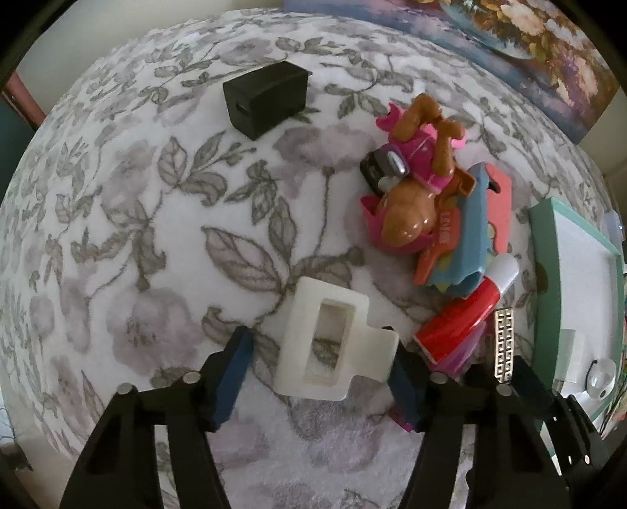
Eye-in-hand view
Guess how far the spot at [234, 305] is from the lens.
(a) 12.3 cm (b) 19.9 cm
a
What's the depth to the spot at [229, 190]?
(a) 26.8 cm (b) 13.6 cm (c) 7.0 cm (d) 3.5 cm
b
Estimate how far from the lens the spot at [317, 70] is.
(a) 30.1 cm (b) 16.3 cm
b
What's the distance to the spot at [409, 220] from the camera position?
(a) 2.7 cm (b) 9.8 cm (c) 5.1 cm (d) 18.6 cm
b
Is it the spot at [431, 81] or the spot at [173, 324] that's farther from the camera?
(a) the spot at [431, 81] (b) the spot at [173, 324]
a
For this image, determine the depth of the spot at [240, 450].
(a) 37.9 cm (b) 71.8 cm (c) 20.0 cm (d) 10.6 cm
d
